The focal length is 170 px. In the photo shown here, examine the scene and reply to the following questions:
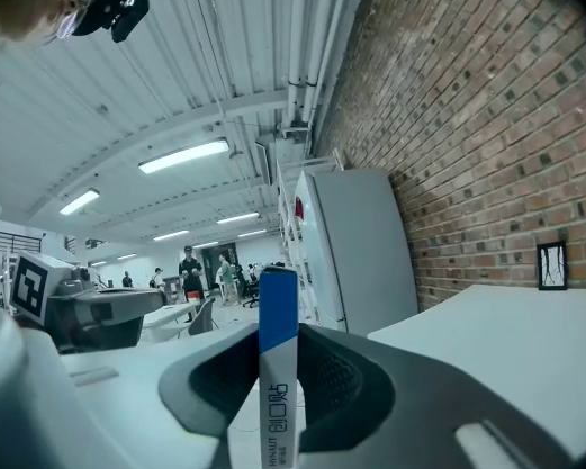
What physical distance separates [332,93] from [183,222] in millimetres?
3815

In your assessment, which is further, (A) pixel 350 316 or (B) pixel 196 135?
(B) pixel 196 135

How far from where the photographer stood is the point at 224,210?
3.61m

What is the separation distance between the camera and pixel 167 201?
10.144 feet

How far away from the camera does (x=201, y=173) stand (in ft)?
8.96

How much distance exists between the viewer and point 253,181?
3314 millimetres

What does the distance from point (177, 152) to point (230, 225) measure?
2.27 meters

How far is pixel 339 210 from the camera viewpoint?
0.93 metres

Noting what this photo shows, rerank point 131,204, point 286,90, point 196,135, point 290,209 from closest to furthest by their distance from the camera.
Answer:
point 290,209 < point 286,90 < point 196,135 < point 131,204

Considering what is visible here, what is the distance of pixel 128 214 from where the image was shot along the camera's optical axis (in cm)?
292.3

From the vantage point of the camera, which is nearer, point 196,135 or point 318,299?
point 318,299

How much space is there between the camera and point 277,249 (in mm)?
4067

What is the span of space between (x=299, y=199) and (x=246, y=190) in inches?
100.94

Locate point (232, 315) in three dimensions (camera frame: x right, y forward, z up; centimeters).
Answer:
(-137.4, 347.8, -185.0)

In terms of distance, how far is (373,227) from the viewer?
3.046 ft

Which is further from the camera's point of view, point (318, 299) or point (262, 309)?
point (318, 299)

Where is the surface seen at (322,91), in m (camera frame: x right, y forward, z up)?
(0.340, 1.559, 1.579)

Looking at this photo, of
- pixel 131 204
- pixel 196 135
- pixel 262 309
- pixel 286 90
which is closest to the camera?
pixel 262 309

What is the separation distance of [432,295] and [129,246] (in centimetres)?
560.5

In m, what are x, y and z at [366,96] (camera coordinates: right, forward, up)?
(0.544, 1.002, 1.012)

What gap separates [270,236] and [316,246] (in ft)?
10.40

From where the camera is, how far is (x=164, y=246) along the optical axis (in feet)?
11.44

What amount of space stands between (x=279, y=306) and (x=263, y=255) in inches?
157.11
